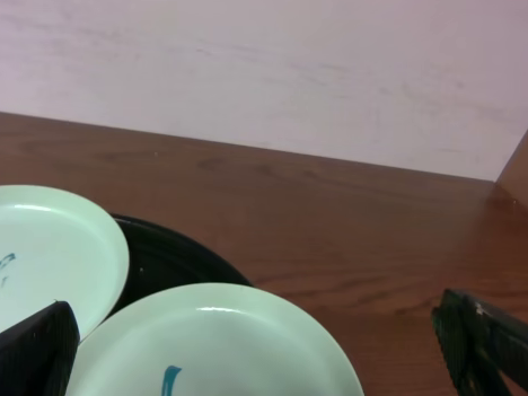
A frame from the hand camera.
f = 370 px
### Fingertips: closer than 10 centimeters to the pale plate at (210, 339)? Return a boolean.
false

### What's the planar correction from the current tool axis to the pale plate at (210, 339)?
left: 2.7 centimeters, down: 13.5 centimeters

